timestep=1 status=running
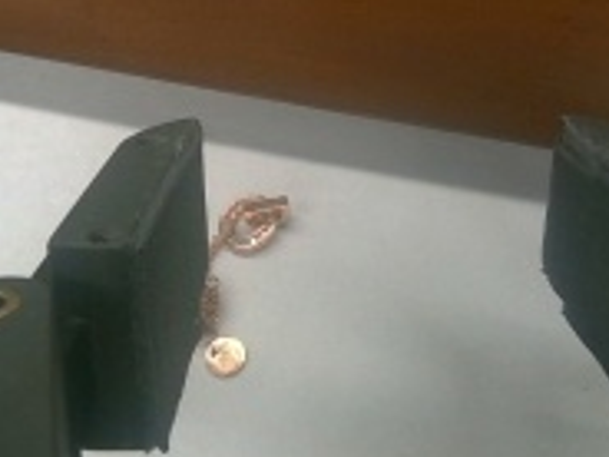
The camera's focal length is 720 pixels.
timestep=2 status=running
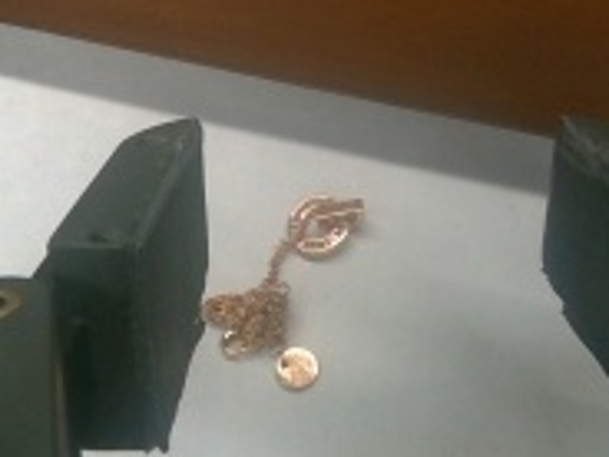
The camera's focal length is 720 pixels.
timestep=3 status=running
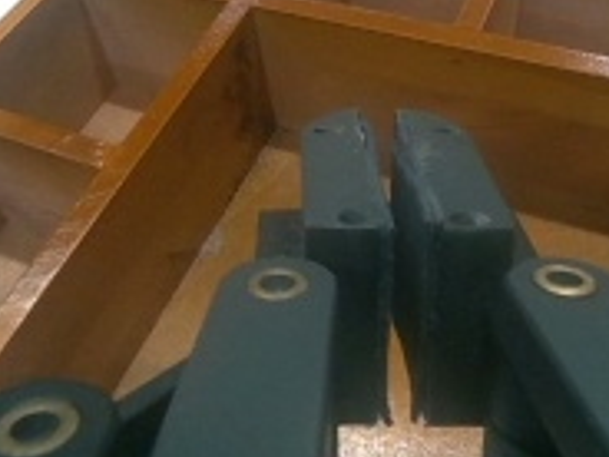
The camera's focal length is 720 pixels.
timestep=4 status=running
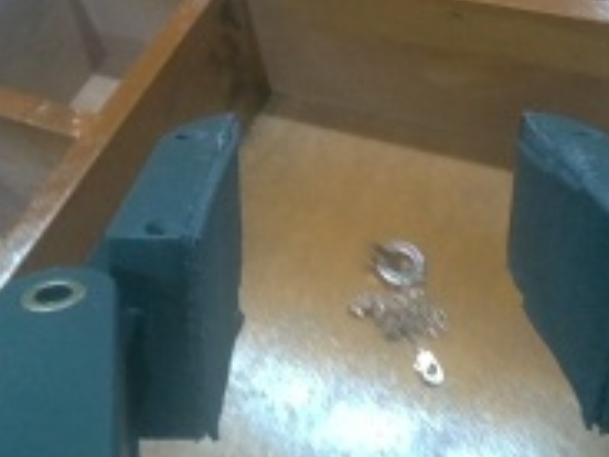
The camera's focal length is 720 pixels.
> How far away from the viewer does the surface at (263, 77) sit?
213 millimetres
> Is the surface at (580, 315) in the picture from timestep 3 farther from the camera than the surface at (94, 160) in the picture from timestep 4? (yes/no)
no
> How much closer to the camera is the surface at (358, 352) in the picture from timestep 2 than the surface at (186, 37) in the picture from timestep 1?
25 millimetres
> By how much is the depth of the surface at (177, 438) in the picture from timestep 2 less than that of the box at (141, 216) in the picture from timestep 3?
55 millimetres
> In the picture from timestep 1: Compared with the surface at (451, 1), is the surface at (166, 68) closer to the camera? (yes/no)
no
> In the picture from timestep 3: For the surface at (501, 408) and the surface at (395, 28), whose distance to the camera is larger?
the surface at (395, 28)
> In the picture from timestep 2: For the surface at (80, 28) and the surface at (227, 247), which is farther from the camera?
the surface at (80, 28)
